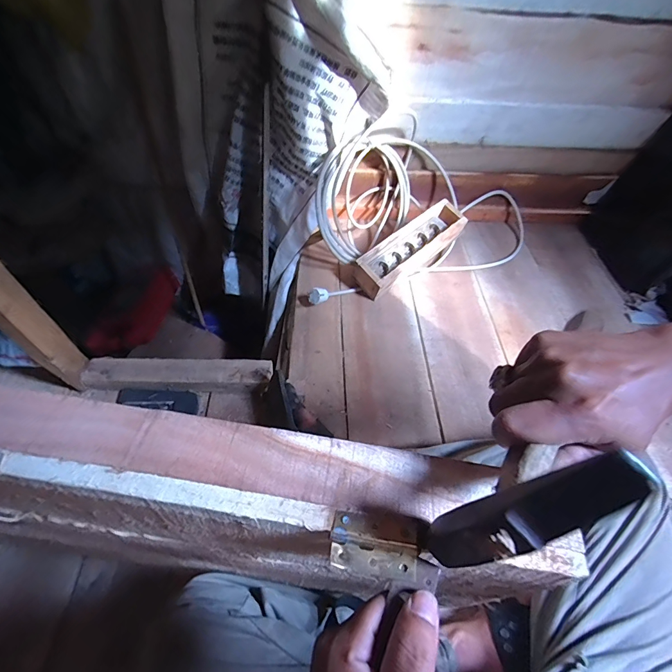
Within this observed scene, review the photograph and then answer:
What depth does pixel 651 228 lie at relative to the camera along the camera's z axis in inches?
41.87

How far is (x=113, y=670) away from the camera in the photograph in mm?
479

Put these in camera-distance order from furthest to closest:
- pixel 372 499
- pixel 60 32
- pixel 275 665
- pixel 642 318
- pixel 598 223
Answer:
pixel 598 223
pixel 642 318
pixel 60 32
pixel 275 665
pixel 372 499

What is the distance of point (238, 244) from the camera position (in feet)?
3.407

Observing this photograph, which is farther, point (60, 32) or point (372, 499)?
point (60, 32)

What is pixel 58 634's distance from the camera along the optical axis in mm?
511

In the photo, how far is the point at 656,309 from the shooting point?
0.864 m

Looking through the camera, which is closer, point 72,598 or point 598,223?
point 72,598

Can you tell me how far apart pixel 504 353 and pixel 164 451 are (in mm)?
745

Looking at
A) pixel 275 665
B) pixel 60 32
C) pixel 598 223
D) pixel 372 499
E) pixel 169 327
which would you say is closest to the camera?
pixel 372 499

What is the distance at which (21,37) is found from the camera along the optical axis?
745mm

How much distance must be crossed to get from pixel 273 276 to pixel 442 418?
57.8 centimetres

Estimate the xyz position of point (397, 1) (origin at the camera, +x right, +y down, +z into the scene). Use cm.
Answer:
(12.0, -64.6, 72.4)

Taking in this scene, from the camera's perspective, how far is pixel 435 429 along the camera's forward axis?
706 mm

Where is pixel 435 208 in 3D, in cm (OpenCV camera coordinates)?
(24.5, -31.5, 92.5)

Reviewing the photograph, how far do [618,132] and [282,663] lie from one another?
1.153 meters

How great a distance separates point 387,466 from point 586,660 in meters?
0.366

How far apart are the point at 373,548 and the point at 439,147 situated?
979 mm

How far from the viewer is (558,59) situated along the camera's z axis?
0.788 metres

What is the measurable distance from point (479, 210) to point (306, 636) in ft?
3.454

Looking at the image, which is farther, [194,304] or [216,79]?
[194,304]

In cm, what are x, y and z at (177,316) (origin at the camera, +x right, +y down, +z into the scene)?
(-55.0, -6.8, 130.2)

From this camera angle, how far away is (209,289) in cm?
117.4
